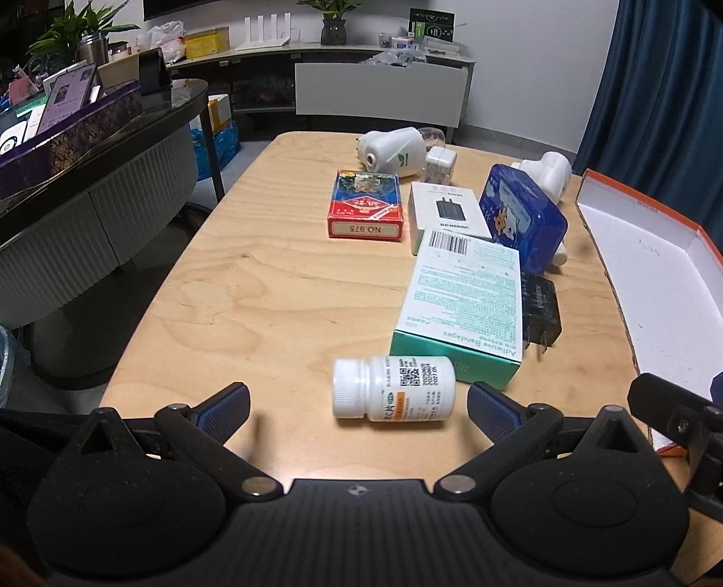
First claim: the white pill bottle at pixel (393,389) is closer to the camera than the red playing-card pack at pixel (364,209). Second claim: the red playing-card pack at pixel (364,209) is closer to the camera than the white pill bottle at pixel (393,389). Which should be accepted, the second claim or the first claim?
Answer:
the first claim
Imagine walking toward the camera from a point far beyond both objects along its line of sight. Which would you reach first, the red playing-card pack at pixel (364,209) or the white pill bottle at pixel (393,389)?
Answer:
the red playing-card pack
